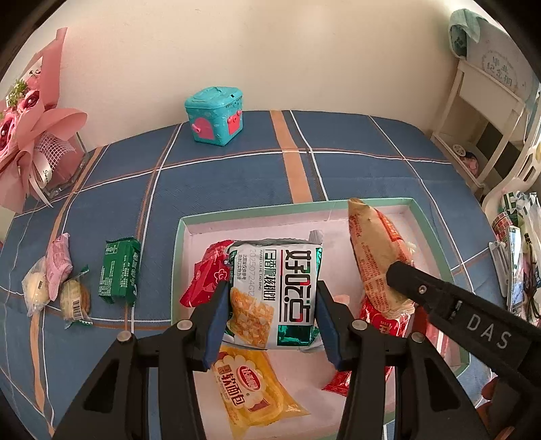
Prompt: the point at <293, 309> vs the point at <365, 65>, which is further away
Response: the point at <365, 65>

Prompt: Of the point at <296, 352> and the point at <185, 116>, which has the smaller depth?
Response: the point at <296, 352>

Prompt: What's the depth to the point at <101, 155>? No need to be exact.
Response: 34 cm

Prompt: I'd like to know the distance between the point at <185, 116> and the point at <263, 82>. No need to be exact.
Response: 18 cm

Prompt: Checking: how far is the point at <263, 82> from my camera right now? No need to be exact.
Response: 34 cm

